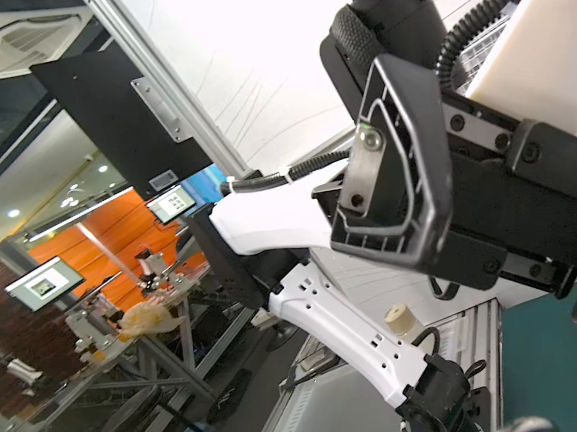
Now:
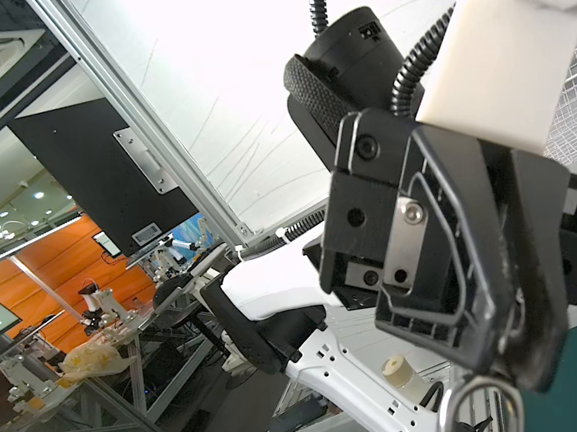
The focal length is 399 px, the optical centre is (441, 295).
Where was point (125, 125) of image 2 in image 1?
[140, 74]
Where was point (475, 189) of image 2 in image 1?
moved
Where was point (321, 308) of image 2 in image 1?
[311, 248]
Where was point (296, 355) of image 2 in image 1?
[277, 287]
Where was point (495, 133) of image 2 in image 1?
moved
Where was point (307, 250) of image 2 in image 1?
moved
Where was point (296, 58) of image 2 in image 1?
moved
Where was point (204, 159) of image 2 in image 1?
[211, 103]
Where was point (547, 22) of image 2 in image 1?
moved
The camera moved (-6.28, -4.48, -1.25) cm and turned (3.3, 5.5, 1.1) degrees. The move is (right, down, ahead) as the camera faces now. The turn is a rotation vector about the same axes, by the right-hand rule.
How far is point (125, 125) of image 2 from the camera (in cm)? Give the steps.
In image 1: (140, 74)
Lens distortion: small, but non-square pixels can throw off triangulation
Depth by eye ~ 70.2 cm
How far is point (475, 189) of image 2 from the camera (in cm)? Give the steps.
In image 1: it moved, so can't triangulate
Depth by eye ~ 10.6 cm
